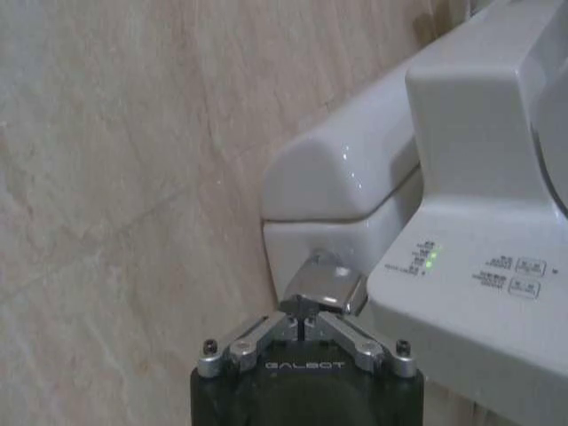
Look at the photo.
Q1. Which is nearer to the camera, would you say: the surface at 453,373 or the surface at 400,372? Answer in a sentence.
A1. Between the surface at 453,373 and the surface at 400,372, the one closer to the camera is the surface at 400,372.

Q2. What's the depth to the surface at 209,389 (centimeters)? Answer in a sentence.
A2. The surface at 209,389 has a depth from the camera of 10.8 cm.

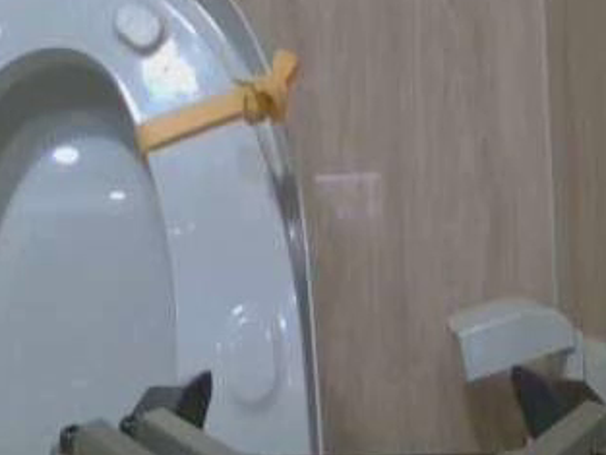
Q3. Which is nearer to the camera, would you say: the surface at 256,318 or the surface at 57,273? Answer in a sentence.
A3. Between the surface at 256,318 and the surface at 57,273, the one closer to the camera is the surface at 256,318.

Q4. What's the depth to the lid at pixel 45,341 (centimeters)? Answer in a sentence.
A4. The lid at pixel 45,341 has a depth from the camera of 46.6 cm.

